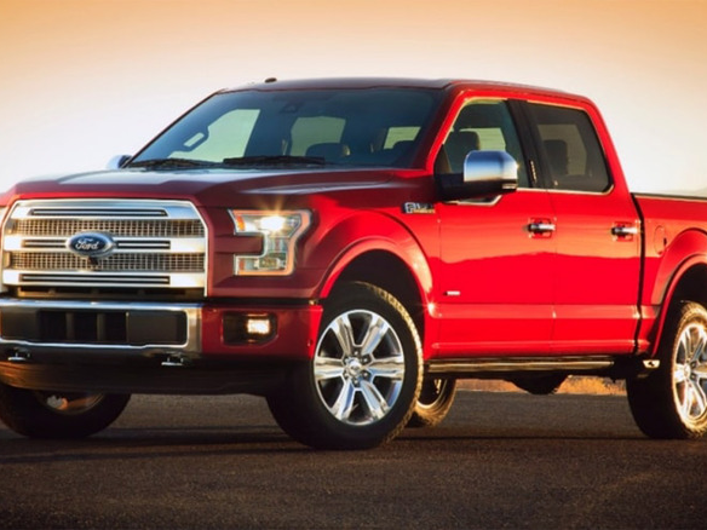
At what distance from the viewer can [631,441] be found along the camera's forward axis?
1227 centimetres

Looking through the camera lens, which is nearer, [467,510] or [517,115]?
[467,510]

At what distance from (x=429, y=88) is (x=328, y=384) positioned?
2.24m

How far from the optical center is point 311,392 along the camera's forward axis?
985 cm

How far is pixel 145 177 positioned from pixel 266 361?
129cm

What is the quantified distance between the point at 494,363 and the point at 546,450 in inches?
25.0

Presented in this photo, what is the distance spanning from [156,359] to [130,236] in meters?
0.70

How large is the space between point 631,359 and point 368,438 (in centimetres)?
291

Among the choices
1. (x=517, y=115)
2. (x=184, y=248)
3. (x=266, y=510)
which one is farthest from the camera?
(x=517, y=115)

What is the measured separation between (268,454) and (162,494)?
196cm

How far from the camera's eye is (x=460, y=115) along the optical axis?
11422 mm

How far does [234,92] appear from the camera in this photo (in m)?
12.2

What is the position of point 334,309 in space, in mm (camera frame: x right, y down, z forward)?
(-103, 244, 10047)

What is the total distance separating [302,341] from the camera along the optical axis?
32.1 ft

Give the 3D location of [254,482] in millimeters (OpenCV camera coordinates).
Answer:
(-472, 1041, 8726)

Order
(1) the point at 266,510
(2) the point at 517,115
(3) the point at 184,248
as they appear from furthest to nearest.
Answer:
(2) the point at 517,115 > (3) the point at 184,248 > (1) the point at 266,510

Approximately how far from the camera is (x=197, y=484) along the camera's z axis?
8593 mm

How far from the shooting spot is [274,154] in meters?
11.3

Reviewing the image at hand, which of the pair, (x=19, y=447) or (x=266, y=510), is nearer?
(x=266, y=510)

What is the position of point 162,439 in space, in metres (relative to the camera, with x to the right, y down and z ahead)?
(-1.18, 1.08, 11.25)

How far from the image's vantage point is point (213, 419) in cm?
1359

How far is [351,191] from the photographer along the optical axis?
10.2 meters

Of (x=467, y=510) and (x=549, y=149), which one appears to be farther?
(x=549, y=149)
